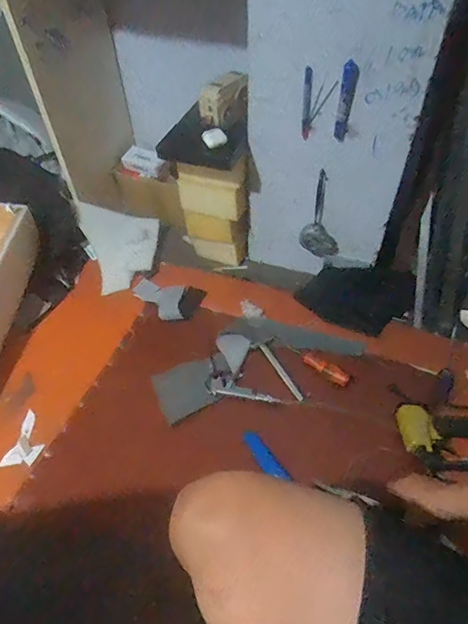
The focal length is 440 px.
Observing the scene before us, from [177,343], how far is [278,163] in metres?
0.450

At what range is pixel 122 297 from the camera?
109.2 centimetres

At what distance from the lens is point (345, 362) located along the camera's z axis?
0.957m

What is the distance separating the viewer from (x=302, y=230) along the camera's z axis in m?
1.010

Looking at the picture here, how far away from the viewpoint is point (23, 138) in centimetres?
126.0

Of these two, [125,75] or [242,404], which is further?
[125,75]

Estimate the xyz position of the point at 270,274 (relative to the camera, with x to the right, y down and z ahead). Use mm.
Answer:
(99, -101, 1184)

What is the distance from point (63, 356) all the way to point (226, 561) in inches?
28.74

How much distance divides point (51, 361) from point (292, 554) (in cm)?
76.0

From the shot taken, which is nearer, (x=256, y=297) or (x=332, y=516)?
(x=332, y=516)

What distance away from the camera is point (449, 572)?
0.480m

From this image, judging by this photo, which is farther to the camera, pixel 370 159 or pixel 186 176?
pixel 186 176

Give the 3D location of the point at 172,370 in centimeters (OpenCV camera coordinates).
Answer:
(-13.1, 12.5, 92.4)

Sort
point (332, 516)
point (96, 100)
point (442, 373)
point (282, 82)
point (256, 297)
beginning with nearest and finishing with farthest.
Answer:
point (332, 516) → point (282, 82) → point (442, 373) → point (256, 297) → point (96, 100)

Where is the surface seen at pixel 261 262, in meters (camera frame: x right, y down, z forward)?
(0.073, -0.132, 1.159)

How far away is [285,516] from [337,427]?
45.7 centimetres

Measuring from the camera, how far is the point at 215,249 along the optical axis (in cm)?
110.5

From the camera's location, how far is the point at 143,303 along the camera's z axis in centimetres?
107.9

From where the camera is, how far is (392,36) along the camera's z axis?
2.245 feet

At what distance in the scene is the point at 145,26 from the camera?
964 mm

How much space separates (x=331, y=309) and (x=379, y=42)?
0.646m

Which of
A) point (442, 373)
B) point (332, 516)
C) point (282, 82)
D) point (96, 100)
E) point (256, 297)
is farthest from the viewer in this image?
point (96, 100)

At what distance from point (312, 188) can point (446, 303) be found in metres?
0.426
